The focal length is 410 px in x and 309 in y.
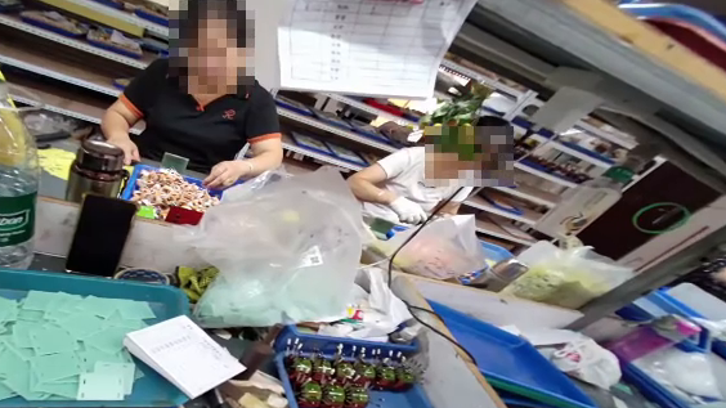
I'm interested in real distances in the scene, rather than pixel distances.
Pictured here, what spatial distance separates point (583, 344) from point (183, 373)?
970mm

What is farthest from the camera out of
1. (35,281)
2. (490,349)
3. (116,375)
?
(490,349)

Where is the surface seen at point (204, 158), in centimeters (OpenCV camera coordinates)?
(-48.5, -19.1, 124.7)

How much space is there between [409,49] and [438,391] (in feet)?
1.949

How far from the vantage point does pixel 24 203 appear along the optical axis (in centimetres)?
42.3

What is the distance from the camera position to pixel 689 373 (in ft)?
3.898

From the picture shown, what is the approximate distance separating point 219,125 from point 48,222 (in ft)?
2.593

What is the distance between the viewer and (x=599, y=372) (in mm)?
1019

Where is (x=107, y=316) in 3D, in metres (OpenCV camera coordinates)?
(-0.331, 0.188, 0.448)

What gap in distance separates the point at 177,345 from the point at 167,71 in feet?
3.727

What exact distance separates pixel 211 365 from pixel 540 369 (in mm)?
739

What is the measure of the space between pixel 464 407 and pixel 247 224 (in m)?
0.468

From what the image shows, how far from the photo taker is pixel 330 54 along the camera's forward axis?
34.3 cm

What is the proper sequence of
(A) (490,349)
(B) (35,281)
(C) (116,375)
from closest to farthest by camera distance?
(C) (116,375) < (B) (35,281) < (A) (490,349)

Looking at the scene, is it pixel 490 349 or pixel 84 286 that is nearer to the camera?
pixel 84 286

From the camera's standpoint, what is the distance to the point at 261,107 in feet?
4.192

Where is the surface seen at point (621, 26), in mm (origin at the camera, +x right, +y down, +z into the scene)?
(181, -167, 425)

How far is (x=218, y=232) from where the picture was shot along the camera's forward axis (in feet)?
1.759

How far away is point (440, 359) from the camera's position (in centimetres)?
64.6

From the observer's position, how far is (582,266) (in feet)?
3.672

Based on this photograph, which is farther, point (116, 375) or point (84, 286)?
point (84, 286)

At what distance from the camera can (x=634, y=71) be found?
458 millimetres
